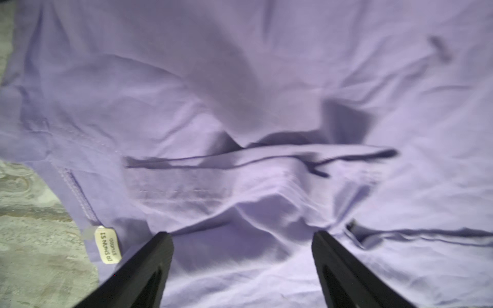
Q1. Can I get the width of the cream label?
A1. 2.0 centimeters

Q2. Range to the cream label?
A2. 16.0 centimeters

